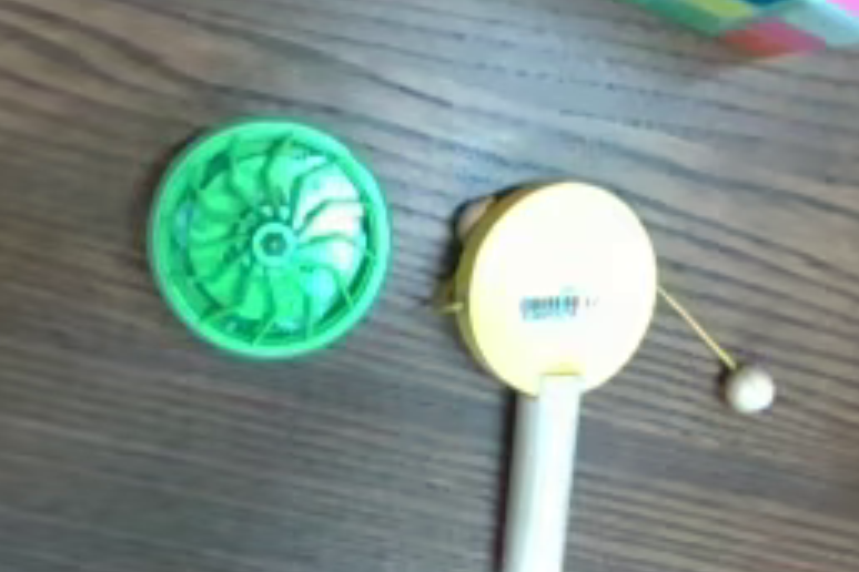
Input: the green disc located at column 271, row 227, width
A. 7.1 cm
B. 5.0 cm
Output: B. 5.0 cm
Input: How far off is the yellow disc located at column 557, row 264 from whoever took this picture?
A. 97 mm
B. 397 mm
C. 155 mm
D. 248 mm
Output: D. 248 mm
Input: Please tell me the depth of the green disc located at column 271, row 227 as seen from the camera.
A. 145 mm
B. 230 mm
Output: B. 230 mm
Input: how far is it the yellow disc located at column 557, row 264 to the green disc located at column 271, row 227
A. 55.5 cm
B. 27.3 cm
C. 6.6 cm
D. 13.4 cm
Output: C. 6.6 cm
